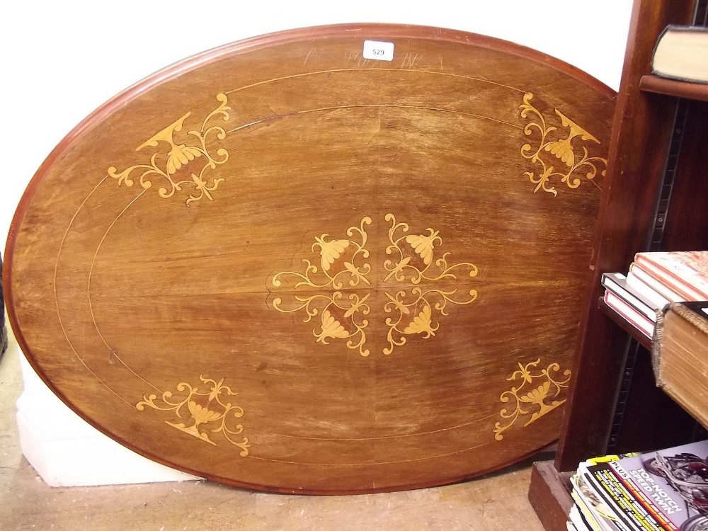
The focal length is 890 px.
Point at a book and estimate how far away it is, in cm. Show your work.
Pixel: (630, 294)
Endpoints: (603, 273), (655, 315)
Size in pixels = √((655 - 603)² + (315 - 273)²) = 67 px
Actual size ≈ 10.5 cm
Depth = focal length × actual size / size in pixels = 890 × 10.5 / 67 = 139.5 cm
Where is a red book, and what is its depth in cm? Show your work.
Pixel: (630, 313)
Endpoints: (604, 293), (653, 333)
Size in pixels = √((653 - 604)² + (333 - 293)²) = 63 px
Actual size ≈ 9.8 cm
Depth = focal length × actual size / size in pixels = 890 × 9.8 / 63 = 138.4 cm
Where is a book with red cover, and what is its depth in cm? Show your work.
Pixel: (651, 287)
Endpoints: (629, 272), (681, 301)
Size in pixels = √((681 - 629)² + (301 - 272)²) = 60 px
Actual size ≈ 9.2 cm
Depth = focal length × actual size / size in pixels = 890 × 9.2 / 60 = 136.5 cm
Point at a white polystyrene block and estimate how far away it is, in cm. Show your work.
Pixel: (75, 444)
Endpoints: (17, 407), (192, 479)
Size in pixels = √((192 - 17)² + (479 - 407)²) = 189 px
Actual size ≈ 36.4 cm
Depth = focal length × actual size / size in pixels = 890 × 36.4 / 189 = 171.4 cm
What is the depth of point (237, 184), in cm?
148.8
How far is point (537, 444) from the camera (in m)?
1.747
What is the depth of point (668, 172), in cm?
143.6
